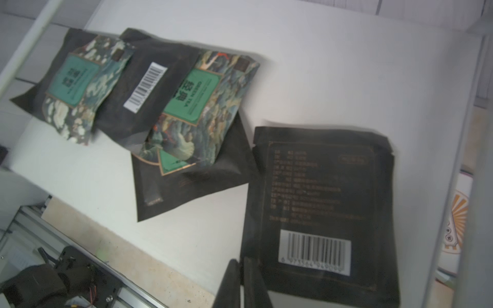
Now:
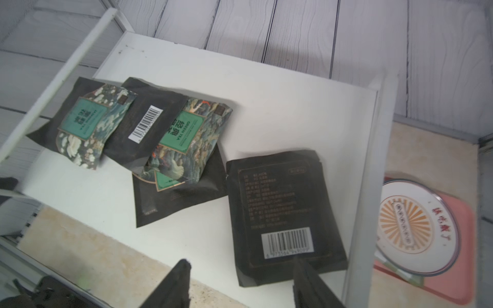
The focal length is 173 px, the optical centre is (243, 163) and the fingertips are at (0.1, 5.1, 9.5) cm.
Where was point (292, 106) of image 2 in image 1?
[346, 60]
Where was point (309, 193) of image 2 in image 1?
[363, 195]
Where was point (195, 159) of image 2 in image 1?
[208, 133]
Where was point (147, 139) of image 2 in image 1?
[147, 107]
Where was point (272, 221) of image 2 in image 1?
[299, 217]
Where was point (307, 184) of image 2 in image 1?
[364, 182]
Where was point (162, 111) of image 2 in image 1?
[167, 70]
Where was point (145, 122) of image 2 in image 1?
[145, 84]
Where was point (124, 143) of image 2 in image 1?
[119, 113]
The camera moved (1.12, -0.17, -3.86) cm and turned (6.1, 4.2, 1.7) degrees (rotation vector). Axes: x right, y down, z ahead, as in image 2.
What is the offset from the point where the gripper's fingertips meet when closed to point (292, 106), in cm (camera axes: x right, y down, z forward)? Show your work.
Match in image 1: (346, 60)
Lens distortion: small
With the camera's turn undone = (346, 60) rotated by (-6.1, -4.2, -1.7) degrees = (322, 84)
Parallax in x = 322 - 292 = 30 px
Pixels from centre = 322 - 243 = 79 px
Depth = (focal length * move right - pixels from centre * move ahead) / parallax = (173 * 1.12 - 79 * (-3.86)) / 30 = (193.76 - (-304.94)) / 30 = 498.7 / 30 = 16.6 cm
Right of the camera ~ 4.8 cm
Down from the camera ~ -5.2 cm
From the fingertips = (right, down, depth) - fingertips = (4.8, -5.2, 16.6) - (0.1, 5.1, 9.5) = (4.7, -10.3, 7.1) cm
Between the fingers? no
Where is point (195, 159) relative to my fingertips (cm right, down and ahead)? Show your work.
Match in image 1: (208, 133)
Lens distortion: small
With the camera's turn undone = (208, 133) rotated by (-6.1, -4.2, -1.7) degrees = (194, 153)
Parallax in y = 153 - 159 = -6 px, too small to triangulate
Depth ~ 14.4 cm
Right of the camera = (x - centre x) * depth / focal length = (195 - 243) * 14.4 / 173 = -4.0 cm
Down from the camera = (y - centre y) * depth / focal length = (159 - 163) * 14.4 / 173 = -0.3 cm
From the fingertips = (right, down, depth) - fingertips = (-4.0, -0.3, 14.4) - (0.1, 5.1, 9.5) = (-4.1, -5.4, 4.9) cm
Between the fingers? no
